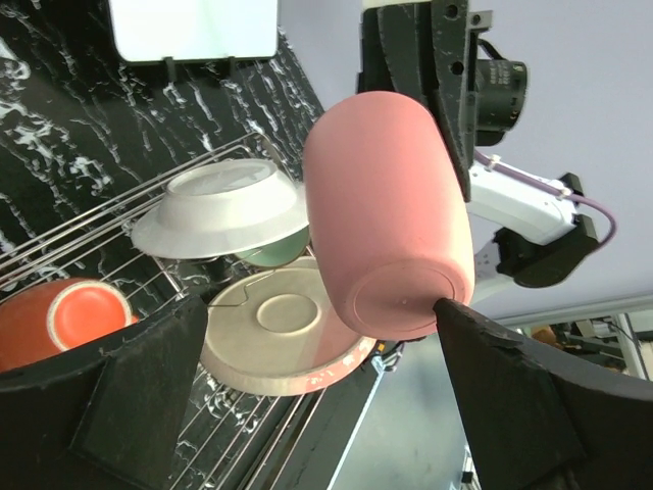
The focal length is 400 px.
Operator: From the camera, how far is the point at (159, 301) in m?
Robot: 0.470 m.
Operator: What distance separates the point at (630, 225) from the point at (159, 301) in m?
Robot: 0.884 m.
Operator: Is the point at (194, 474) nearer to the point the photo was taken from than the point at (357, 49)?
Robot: Yes.
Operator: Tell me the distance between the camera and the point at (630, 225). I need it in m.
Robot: 0.799 m.
